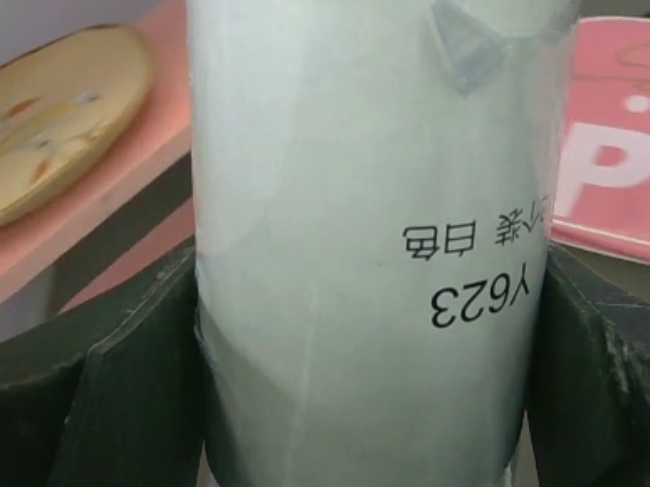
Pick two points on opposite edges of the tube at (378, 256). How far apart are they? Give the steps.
Real span ~ 5.4 cm
Endpoints: (197, 256), (546, 256)
Span in pixels = 546 - 197 = 349 px
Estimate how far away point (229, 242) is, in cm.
9.4
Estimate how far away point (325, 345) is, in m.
0.089
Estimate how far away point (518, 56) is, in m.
0.080
